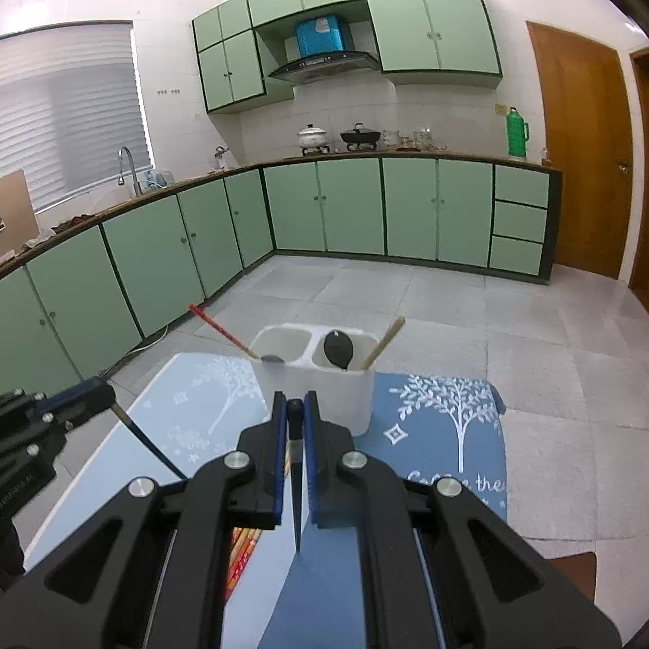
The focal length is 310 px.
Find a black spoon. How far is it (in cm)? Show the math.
Position in the image: (338, 348)
Edge pixels: (323, 341), (353, 355)
Size in pixels = sqrt((353 - 323)^2 + (355 - 341)^2) = 33 px
Actual size: about 4.1 cm
Distance = focal length * actual size / size in pixels = 310 * 4.1 / 33 = 38.5 cm
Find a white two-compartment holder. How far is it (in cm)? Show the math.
Position in the image: (344, 393)
Edge pixels: (255, 372), (373, 384)
Size in pixels = sqrt((373 - 255)^2 + (384 - 372)^2) = 119 px
Actual size: about 13.9 cm
Distance = focal length * actual size / size in pixels = 310 * 13.9 / 119 = 36.2 cm
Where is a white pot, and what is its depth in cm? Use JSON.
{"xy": [311, 138], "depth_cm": 202.2}
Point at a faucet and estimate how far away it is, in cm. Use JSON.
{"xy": [122, 150], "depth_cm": 145.6}
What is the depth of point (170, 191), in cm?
150.3
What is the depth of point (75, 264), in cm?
114.5
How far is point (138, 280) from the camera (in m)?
1.469
